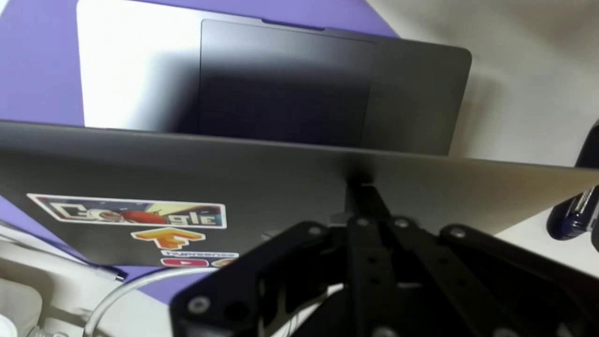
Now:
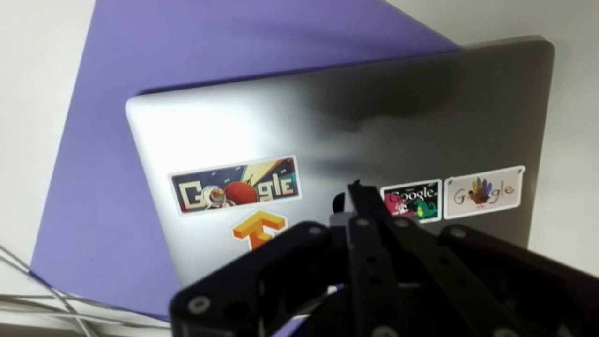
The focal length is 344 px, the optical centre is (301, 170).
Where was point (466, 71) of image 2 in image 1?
[401, 58]
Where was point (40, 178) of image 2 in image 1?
out of view
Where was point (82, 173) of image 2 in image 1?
[12, 63]
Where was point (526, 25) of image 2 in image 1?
[455, 33]
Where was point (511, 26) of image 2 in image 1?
[443, 29]
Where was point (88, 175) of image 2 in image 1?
[19, 67]
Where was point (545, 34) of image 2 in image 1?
[468, 45]
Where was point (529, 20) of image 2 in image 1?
[457, 29]
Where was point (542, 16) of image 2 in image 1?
[468, 28]
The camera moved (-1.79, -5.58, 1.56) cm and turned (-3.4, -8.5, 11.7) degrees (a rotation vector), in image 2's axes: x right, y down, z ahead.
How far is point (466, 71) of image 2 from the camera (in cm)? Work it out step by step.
Match in image 1: (401, 58)
Lens distortion: small
Corrected for the turn = (401, 58) rotated by (3.4, 8.5, -11.7) degrees = (432, 4)
Disparity in y = 4 − 71 = -67 px
Pixels from centre = 4 − 170 = -166 px
Depth = (focal length × move down − pixels from centre × move ahead) ÷ disparity = (344 × (-5.58) − (-166) × 1.56) ÷ (-67) = (-1919.52 − (-258.96)) ÷ (-67) = -1660.56 ÷ (-67) = 24.8 cm
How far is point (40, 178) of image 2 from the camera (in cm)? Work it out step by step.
Match in image 1: out of view, so can't triangulate
Depth by eye ≈ 26.4 cm
